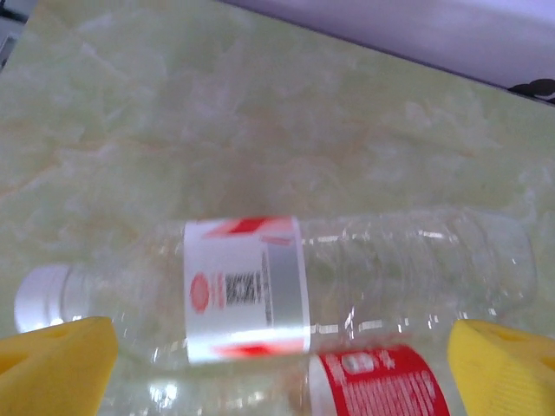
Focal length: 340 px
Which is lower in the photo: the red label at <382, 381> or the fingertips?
the red label at <382, 381>

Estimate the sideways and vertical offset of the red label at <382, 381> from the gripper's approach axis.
right by 4.2 centimeters and down by 5.9 centimeters

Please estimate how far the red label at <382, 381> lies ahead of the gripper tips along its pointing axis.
approximately 1.9 centimeters

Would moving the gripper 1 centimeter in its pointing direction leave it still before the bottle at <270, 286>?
yes

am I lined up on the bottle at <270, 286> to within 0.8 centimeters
no

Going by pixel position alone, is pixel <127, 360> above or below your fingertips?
below

